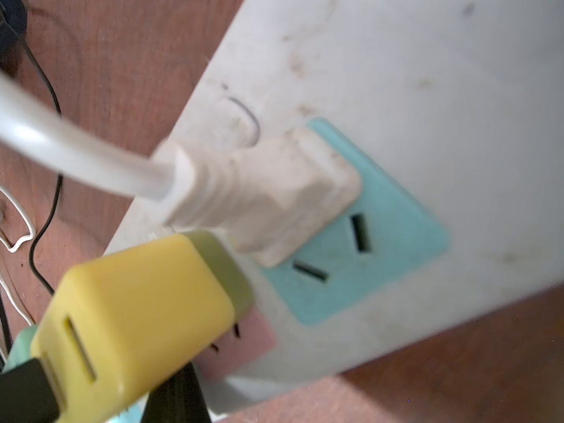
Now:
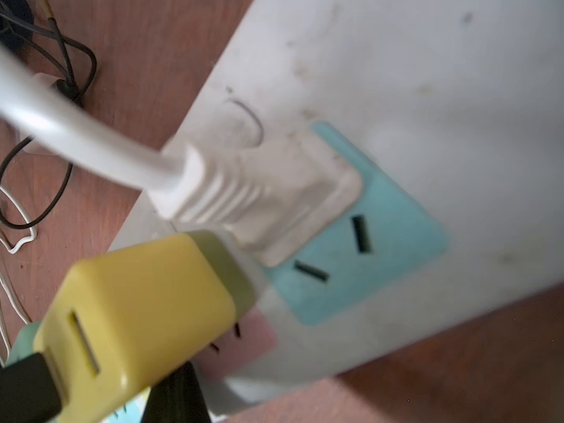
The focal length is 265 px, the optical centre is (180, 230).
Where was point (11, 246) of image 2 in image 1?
[10, 244]
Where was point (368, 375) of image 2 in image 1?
[368, 372]
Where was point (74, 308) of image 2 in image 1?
[69, 313]
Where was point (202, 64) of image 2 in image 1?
[198, 58]
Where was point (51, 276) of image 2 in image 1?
[51, 274]
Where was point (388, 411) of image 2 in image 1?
[388, 407]
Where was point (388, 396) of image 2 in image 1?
[388, 392]
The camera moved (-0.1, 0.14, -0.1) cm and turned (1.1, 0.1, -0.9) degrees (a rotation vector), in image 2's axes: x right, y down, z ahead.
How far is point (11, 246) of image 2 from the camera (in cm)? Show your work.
In image 1: (10, 244)
Lens distortion: small
With the camera's turn undone = (10, 244) rotated by (-1.1, -0.1, 0.9) degrees = (9, 246)
Parallax in x = 9 − 11 = -2 px, too small to triangulate
Estimated depth ≈ 31.3 cm
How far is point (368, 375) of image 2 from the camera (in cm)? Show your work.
In image 1: (368, 372)
Lens distortion: small, but non-square pixels can throw off triangulation
Estimated depth ≈ 8.4 cm
